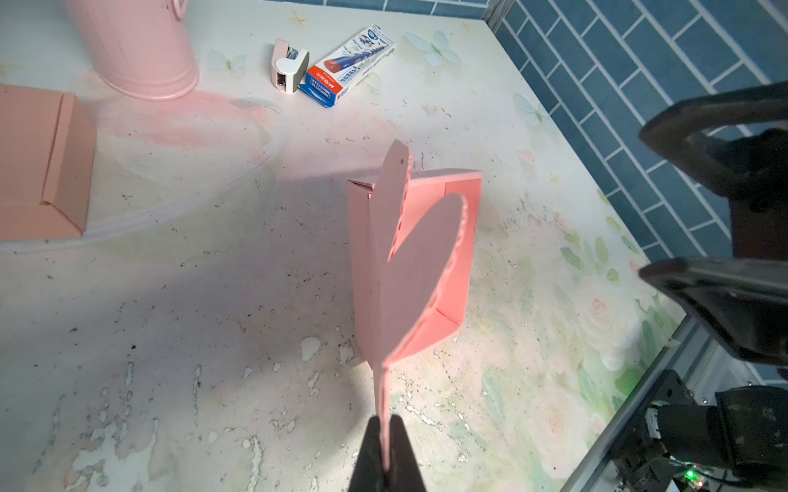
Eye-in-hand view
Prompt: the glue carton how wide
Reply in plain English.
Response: Looks like 5.4 centimetres.

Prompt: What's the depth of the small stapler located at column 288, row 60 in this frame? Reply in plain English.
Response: It's 34.7 centimetres away.

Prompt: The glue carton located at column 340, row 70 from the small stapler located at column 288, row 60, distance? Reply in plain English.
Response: roughly 7.6 centimetres

